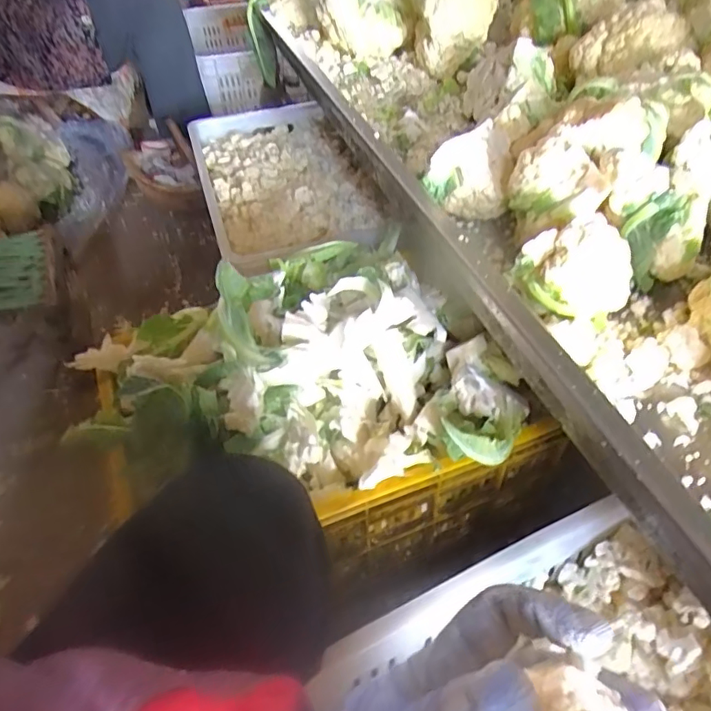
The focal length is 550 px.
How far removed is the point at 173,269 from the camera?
1175 mm

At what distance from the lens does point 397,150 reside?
70.3cm

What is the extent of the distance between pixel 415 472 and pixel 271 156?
739 mm

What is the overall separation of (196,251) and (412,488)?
1.041m

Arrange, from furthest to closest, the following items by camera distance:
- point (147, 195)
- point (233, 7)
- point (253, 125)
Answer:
1. point (233, 7)
2. point (147, 195)
3. point (253, 125)

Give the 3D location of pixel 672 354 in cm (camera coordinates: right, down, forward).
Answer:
(25.1, -0.1, 43.1)

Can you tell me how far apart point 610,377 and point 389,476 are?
217mm

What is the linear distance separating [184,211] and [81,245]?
1.046 feet

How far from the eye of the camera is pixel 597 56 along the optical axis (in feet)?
2.367

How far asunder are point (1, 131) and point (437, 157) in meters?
1.532

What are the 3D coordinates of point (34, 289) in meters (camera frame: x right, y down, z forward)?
(-0.523, -0.107, 0.889)

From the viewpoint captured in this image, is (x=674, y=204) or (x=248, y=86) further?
(x=248, y=86)

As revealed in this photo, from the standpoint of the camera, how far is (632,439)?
390 mm

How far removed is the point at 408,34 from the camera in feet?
2.916

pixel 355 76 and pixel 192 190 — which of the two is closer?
pixel 355 76

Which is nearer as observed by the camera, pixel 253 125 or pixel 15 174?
pixel 253 125

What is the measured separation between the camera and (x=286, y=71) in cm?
134.6

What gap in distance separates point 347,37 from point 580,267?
0.656 metres

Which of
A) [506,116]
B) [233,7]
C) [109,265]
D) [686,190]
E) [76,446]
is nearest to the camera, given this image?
[686,190]

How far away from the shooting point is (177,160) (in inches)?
53.73

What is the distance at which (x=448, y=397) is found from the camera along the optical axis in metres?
0.577

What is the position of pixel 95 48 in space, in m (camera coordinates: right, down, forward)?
(-0.630, -0.744, 1.322)

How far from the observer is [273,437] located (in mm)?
558
